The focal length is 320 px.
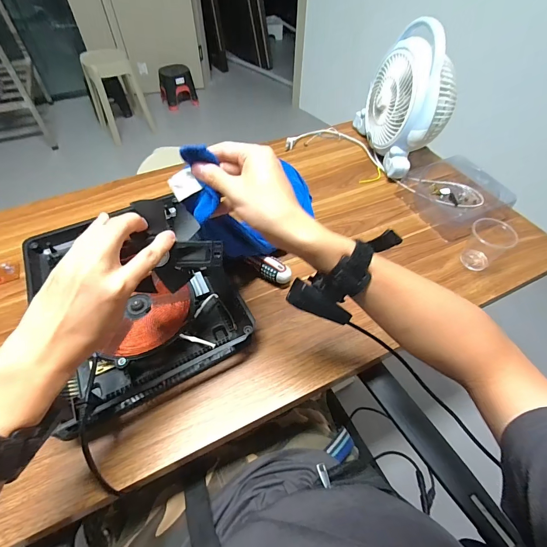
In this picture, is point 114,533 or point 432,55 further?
point 432,55

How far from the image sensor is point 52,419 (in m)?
0.29

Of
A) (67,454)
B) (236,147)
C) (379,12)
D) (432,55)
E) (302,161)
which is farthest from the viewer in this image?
(379,12)

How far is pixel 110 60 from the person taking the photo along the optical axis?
199.2 centimetres

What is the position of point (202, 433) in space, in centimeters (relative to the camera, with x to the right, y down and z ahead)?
(-9.1, 20.4, 40.9)

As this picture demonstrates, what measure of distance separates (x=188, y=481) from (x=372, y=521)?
0.27m

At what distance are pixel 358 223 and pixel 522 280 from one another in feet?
1.01

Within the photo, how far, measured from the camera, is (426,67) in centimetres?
62.2

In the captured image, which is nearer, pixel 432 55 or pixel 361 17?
pixel 432 55

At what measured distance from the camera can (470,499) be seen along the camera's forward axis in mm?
448

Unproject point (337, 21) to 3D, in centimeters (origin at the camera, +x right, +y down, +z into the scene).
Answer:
(40.6, -159.9, 203.6)

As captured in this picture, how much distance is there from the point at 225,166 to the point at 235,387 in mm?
293

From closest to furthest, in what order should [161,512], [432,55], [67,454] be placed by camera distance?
[67,454], [161,512], [432,55]

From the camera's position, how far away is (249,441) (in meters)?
0.52

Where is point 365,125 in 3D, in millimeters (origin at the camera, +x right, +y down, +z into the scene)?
(237, -380, 823)

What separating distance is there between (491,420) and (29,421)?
396mm

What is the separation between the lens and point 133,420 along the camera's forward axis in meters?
0.42

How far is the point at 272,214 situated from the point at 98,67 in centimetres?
231.9

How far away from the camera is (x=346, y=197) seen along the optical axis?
0.71 meters

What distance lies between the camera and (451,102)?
675mm

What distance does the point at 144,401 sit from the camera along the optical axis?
17.12 inches

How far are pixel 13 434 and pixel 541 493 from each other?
389 millimetres

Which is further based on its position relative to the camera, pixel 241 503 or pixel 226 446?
pixel 226 446
